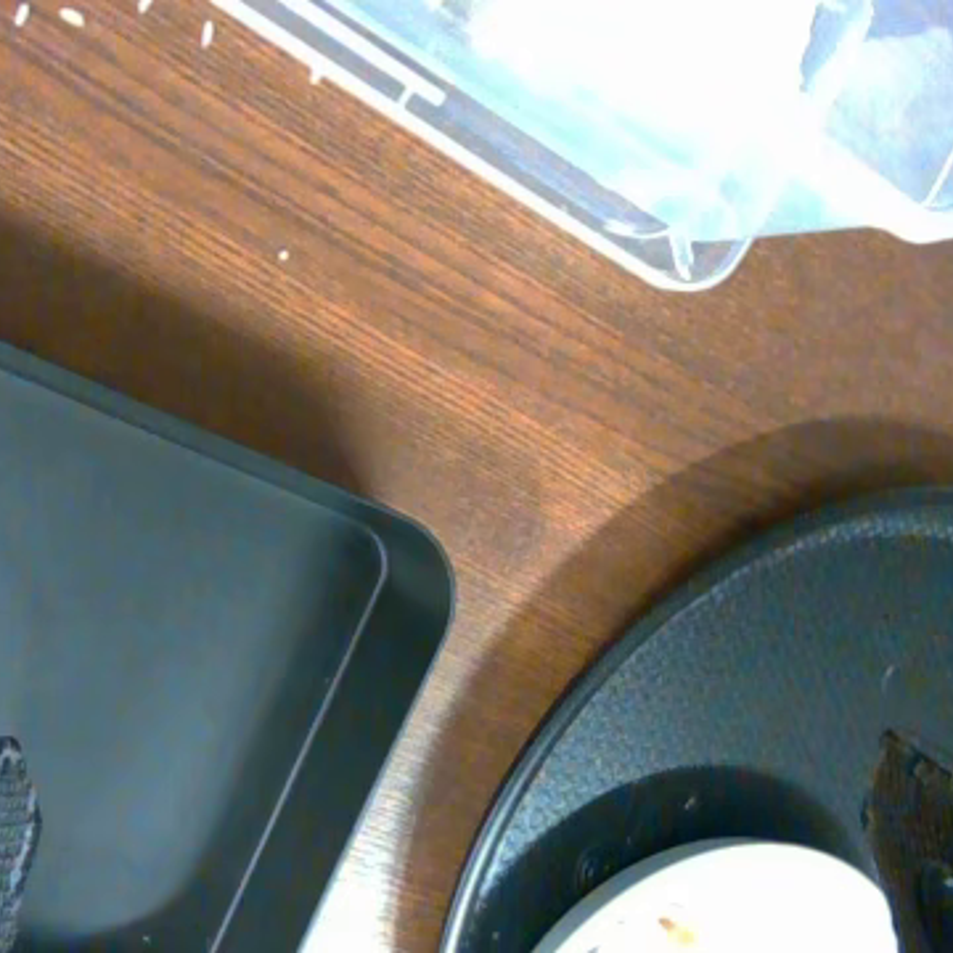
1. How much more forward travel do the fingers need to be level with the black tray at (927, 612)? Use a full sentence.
The black tray at (927, 612) lies ahead of the gripper tips, along the gripper axis, by 20.7cm.
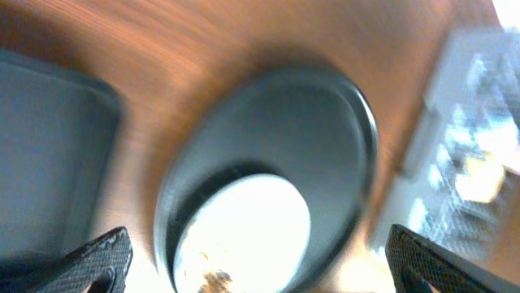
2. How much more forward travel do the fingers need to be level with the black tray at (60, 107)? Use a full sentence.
The black tray at (60, 107) lies ahead of the gripper tips, along the gripper axis, by 12.2cm.
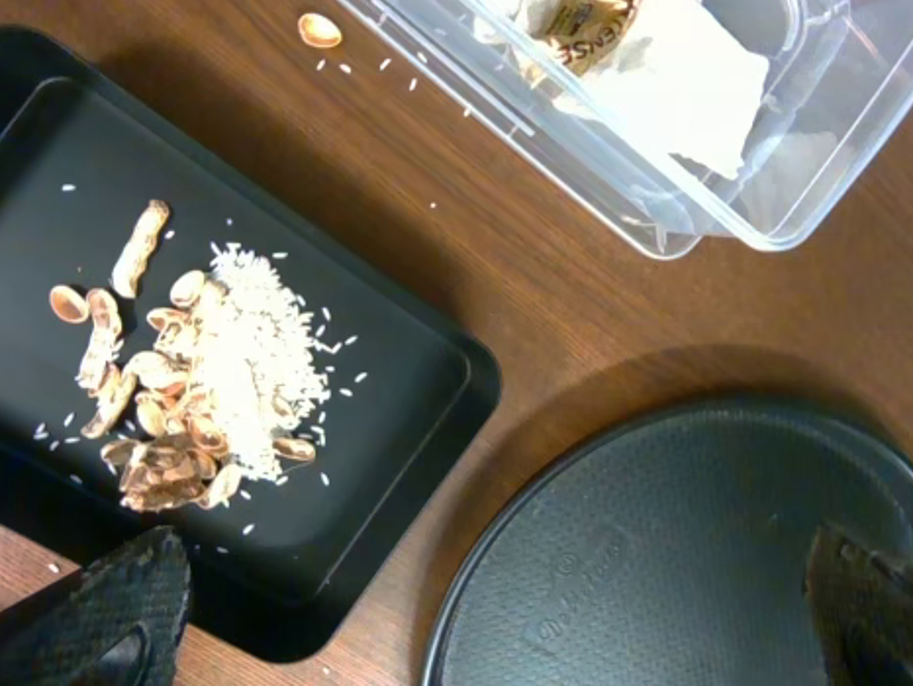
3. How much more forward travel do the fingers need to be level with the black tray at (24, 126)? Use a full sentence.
The black tray at (24, 126) lies ahead of the gripper tips, along the gripper axis, by 23.6cm.
